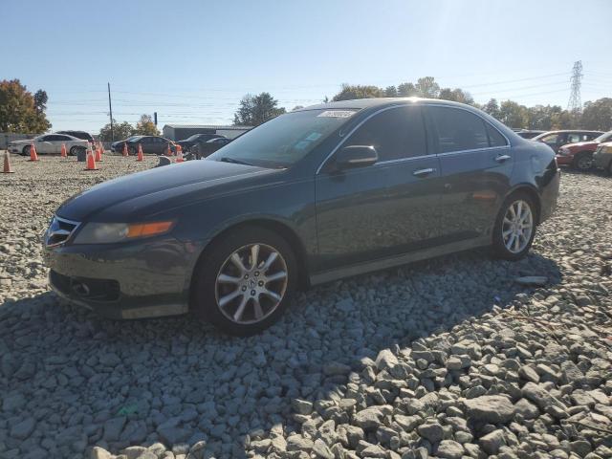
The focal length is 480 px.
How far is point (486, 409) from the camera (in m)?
2.378
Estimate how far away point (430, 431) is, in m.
2.246
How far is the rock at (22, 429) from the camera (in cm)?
232.2
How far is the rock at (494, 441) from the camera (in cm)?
217.4
